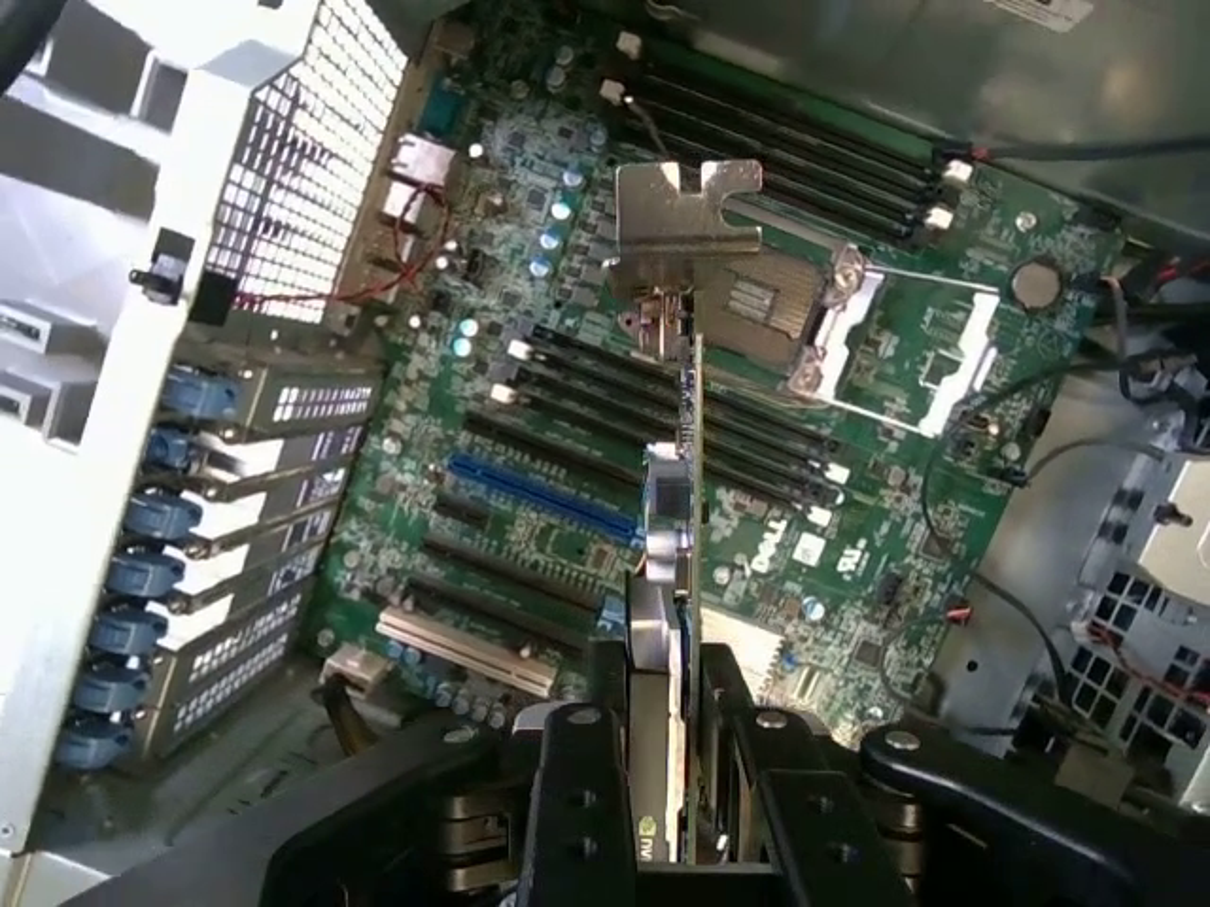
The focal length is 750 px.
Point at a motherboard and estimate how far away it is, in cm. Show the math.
Pixel: (484, 548)
Edges: (381, 309), (992, 538)
Size in the image = √((992 - 381)² + (538 - 309)²) = 653 px
True size ≈ 29.5 cm
Depth = focal length · true size / size in the image = 750 · 29.5 / 653 = 33.9 cm
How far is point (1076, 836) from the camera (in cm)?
8.1
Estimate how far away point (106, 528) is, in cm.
19.8
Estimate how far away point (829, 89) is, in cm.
31.3
